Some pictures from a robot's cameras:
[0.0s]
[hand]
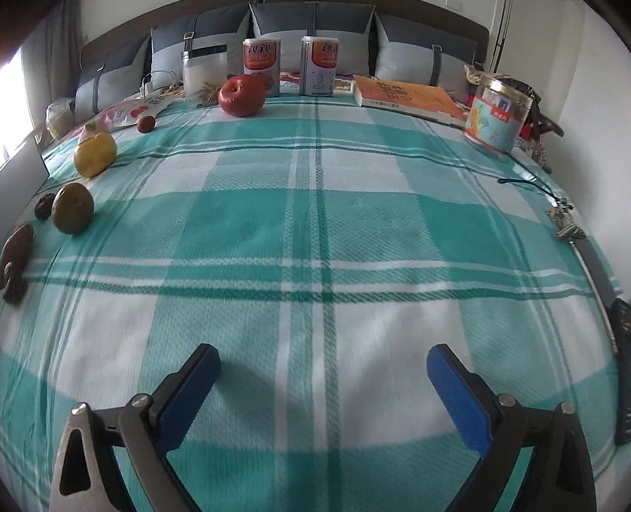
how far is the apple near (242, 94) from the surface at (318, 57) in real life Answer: approximately 16cm
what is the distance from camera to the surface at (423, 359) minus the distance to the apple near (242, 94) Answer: approximately -16cm
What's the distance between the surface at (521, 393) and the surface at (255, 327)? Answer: approximately 16cm
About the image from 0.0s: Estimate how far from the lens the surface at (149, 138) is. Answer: approximately 28cm
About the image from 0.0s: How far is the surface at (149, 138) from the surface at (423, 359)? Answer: approximately 41cm
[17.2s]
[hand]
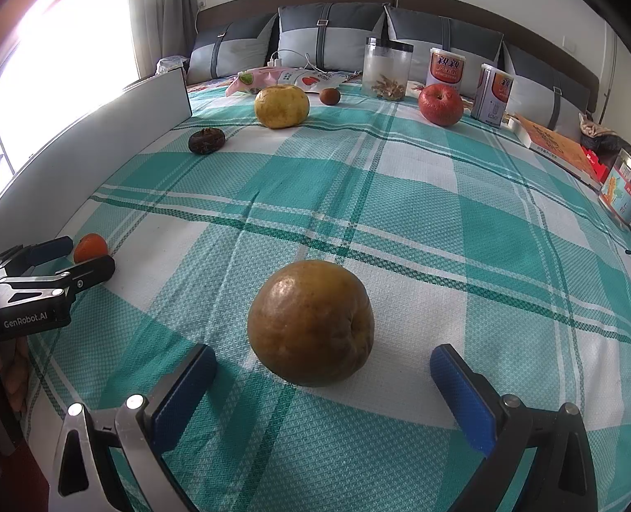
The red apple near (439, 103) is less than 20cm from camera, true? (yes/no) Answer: no
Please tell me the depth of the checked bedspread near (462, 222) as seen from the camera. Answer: approximately 16cm
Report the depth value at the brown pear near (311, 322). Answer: approximately 7cm
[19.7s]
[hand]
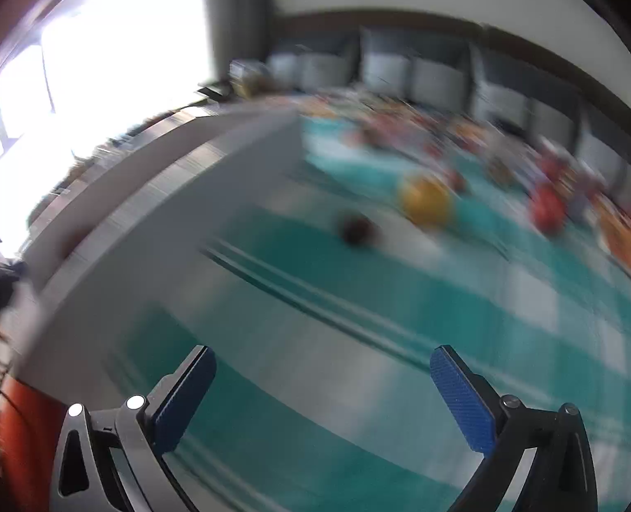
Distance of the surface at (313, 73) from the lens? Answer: approximately 110cm
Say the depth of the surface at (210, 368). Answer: approximately 10cm
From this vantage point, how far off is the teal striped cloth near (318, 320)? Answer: approximately 20cm
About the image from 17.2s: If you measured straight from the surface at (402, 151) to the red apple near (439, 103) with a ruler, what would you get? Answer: approximately 14cm
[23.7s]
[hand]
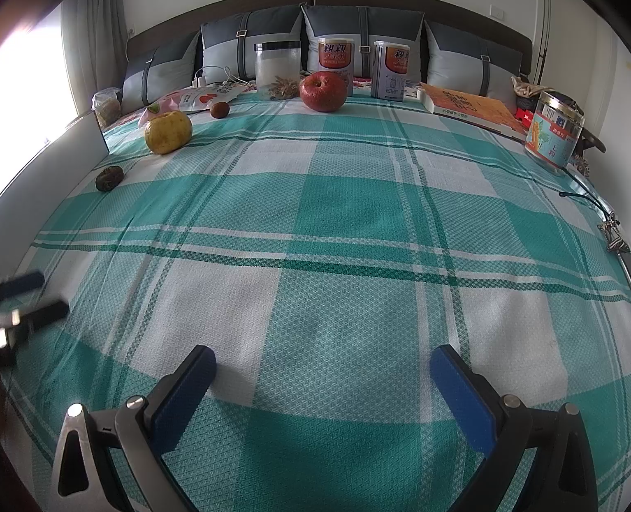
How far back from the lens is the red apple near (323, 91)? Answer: approximately 29cm
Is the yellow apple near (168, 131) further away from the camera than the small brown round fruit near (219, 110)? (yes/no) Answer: no
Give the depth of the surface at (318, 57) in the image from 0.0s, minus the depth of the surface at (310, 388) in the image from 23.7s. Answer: 23cm
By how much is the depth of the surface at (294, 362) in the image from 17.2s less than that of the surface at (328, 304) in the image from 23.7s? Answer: 5cm
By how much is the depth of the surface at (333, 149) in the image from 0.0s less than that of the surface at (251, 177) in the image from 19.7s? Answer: 4cm
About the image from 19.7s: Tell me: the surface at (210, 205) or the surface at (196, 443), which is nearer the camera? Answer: the surface at (196, 443)
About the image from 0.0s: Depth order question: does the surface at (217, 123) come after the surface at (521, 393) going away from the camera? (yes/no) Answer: yes
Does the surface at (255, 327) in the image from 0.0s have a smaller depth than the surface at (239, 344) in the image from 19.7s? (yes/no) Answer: yes
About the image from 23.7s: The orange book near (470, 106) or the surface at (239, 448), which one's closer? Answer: the surface at (239, 448)
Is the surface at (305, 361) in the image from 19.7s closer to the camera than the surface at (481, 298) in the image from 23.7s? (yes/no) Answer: no
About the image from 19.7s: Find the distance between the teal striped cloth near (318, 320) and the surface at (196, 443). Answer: approximately 14cm
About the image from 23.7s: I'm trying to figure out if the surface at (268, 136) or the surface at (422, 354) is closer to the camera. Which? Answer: the surface at (422, 354)
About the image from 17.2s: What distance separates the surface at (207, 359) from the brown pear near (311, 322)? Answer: approximately 5cm
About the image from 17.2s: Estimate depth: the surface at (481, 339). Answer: approximately 10cm
